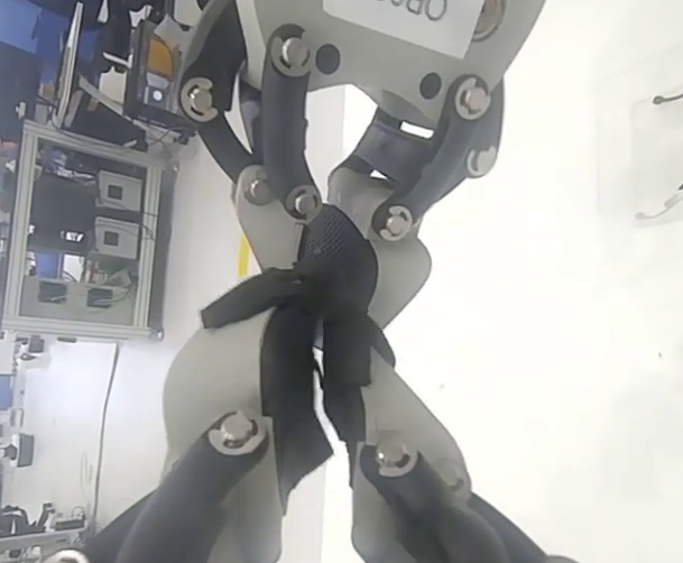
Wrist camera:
Input: What's the difference between how far the spot at pixel (43, 496) is and how far the spot at pixel (123, 3) is from the camera?
Output: That's about 1.58 m.
Input: What's the difference between how far the spot at pixel (26, 240) is and how far the spot at pixel (277, 377) is from the camera?
Output: That's about 2.88 m.
Input: What's the difference between how far the spot at pixel (202, 242) is and how far the spot at pixel (472, 66) is from the camera?
Output: That's about 2.68 m.
Input: The spot at pixel (33, 471) is how far from the camera?
Output: Roughly 5.08 m from the viewpoint.
Input: What distance separates the spot at pixel (26, 240) from the spot at pixel (202, 242)?
Output: My estimate is 1.16 m.
